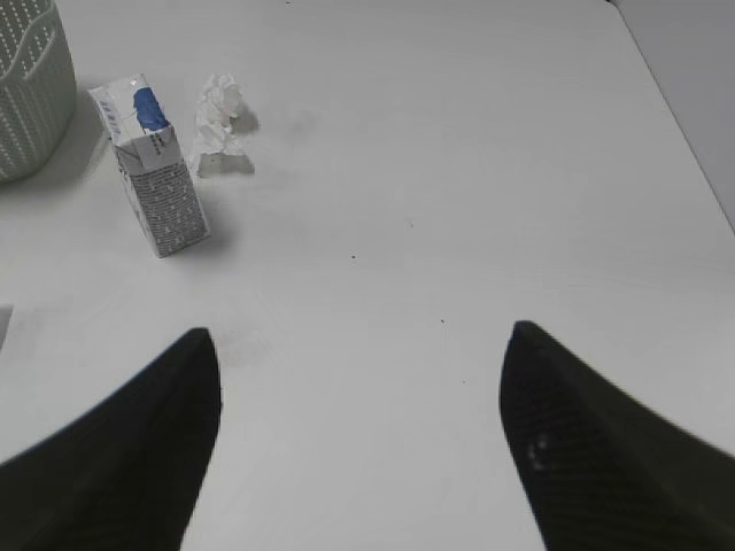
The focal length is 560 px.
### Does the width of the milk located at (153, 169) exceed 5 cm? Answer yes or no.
no

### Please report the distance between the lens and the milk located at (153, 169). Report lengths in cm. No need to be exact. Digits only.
34

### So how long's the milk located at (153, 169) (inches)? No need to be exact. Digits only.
5

